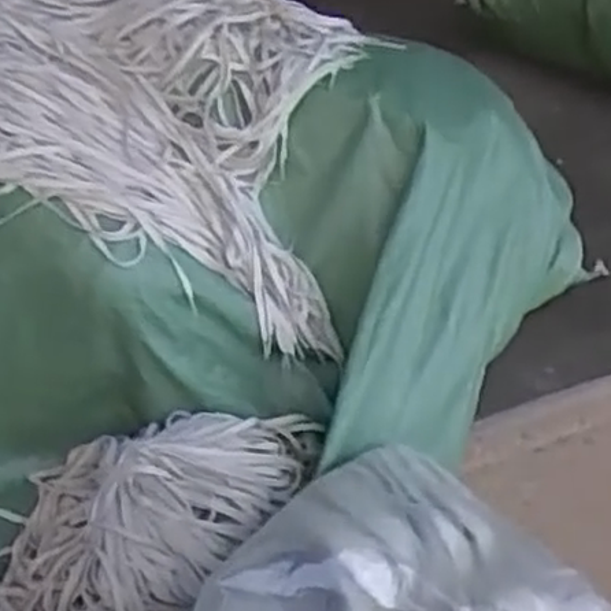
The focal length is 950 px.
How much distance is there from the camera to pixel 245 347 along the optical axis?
39.30 inches

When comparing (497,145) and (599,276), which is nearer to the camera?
(497,145)

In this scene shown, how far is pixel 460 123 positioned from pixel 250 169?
0.234 metres

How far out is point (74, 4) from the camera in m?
1.169

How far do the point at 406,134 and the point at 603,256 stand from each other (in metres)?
0.481

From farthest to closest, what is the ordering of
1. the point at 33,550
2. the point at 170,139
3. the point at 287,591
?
the point at 170,139
the point at 33,550
the point at 287,591

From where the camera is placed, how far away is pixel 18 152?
97.3 centimetres

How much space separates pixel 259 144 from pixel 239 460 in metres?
0.349

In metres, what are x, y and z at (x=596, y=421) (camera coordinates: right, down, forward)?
(0.333, 0.135, 1.133)

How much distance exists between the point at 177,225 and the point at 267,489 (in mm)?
284

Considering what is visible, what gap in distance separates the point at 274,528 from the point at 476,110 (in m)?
0.595

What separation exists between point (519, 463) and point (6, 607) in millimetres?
573

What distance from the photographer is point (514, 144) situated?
1099mm

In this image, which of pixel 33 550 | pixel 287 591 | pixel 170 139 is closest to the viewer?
pixel 287 591

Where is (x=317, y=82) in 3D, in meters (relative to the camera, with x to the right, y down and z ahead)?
(0.010, -0.240, 1.051)

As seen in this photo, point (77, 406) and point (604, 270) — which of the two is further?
point (604, 270)

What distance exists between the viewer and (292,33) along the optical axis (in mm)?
1090

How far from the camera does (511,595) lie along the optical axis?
26.97 inches

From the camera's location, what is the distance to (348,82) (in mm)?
1055

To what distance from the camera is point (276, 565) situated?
65.4cm

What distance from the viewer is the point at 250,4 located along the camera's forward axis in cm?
111.5

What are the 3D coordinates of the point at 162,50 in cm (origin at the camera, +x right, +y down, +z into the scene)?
(-16.6, -29.3, 109.8)

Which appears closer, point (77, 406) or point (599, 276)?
point (77, 406)
